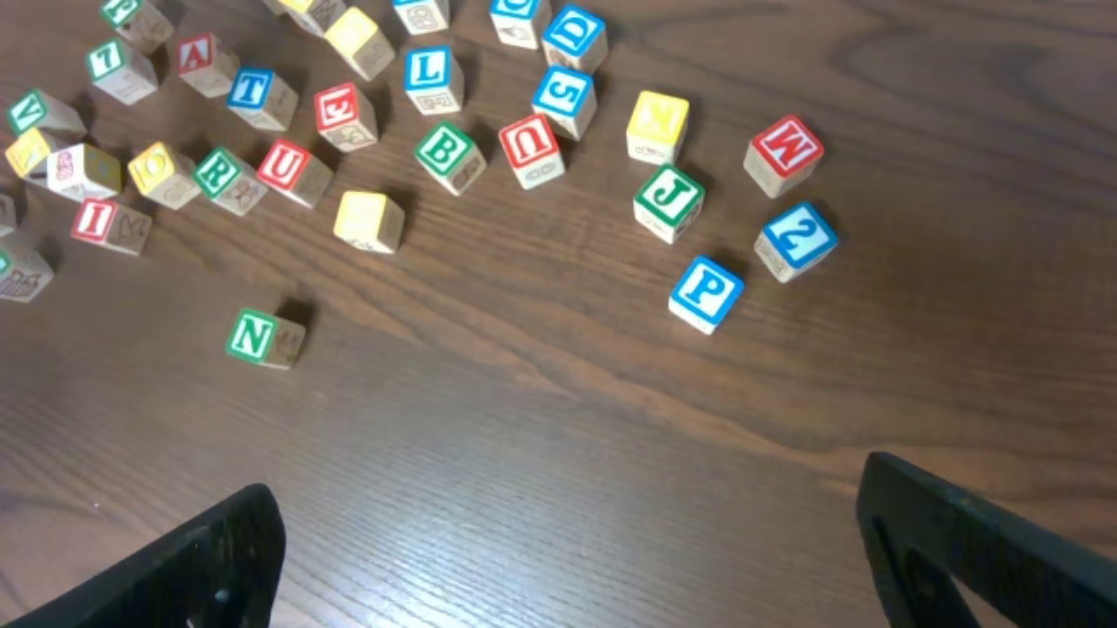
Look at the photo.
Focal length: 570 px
In real life, the one that is shorter in length out of the yellow block at (657, 124) and the yellow-faced cube at (370, 217) is the yellow block.
The yellow-faced cube at (370, 217), as compared with the yellow block at (657, 124), is found further to the left in the image.
